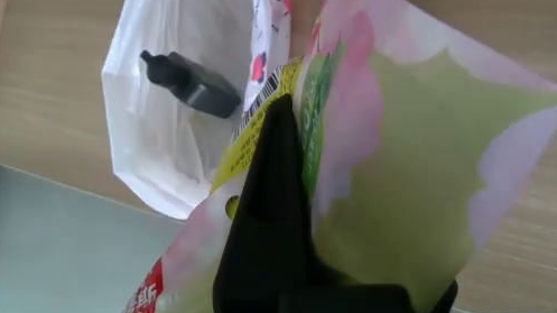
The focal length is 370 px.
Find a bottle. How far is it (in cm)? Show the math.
Pixel: (197, 85)
Opposite edges: (142, 59), (236, 106)
Size in the image = √((236 − 142)² + (106 − 59)²) = 105 px
Physical size ≈ 12.5 cm
Distance = focal length × physical size / size in the image = 370 × 12.5 / 105 = 44.0 cm
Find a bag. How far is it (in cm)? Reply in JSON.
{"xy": [206, 3], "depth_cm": 47.8}
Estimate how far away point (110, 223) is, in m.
1.35
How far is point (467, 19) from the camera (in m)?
0.39
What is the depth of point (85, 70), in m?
0.56
